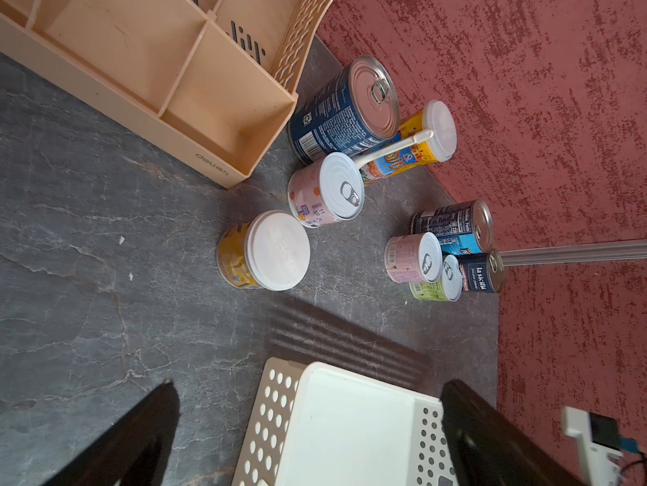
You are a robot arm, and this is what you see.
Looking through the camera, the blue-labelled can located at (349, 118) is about 0.286 m away.
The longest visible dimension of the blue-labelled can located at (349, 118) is 0.137 m.
